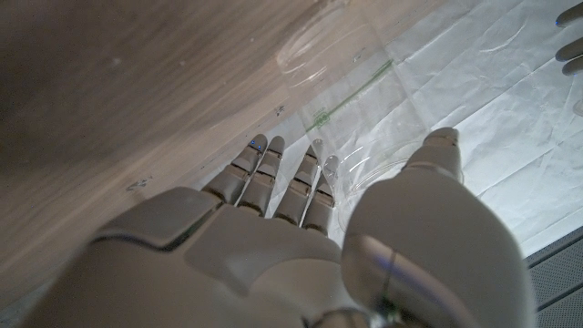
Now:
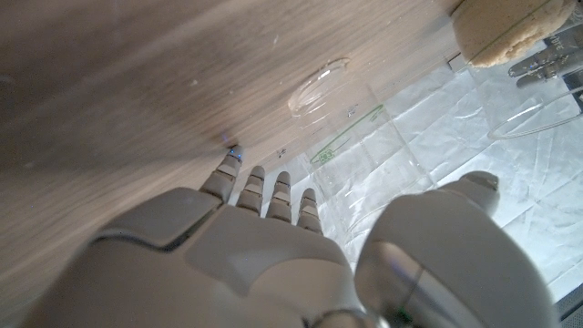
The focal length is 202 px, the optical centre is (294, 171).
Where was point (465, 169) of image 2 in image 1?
[484, 112]
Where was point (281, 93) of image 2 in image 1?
[260, 50]
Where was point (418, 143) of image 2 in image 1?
[433, 86]
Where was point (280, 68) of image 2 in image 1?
[248, 20]
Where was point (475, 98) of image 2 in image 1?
[508, 25]
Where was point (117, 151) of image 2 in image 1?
[64, 148]
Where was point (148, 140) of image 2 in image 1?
[100, 130]
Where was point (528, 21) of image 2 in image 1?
out of view
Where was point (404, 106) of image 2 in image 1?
[421, 41]
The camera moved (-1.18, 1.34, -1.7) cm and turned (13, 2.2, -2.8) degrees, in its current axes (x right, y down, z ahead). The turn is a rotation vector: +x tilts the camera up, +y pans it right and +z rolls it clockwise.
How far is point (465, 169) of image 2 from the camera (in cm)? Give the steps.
In image 1: (484, 112)
Lens distortion: small
Corrected for the turn = (484, 112) rotated by (-13, -2.2, 2.8) degrees = (465, 169)
Disparity in x = 465 − 465 = 0 px, too small to triangulate
Depth by eye ≈ 69.4 cm
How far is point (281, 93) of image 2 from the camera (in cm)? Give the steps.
In image 1: (260, 50)
Lens distortion: small, but non-square pixels can throw off triangulation
Depth by eye ≈ 13.9 cm
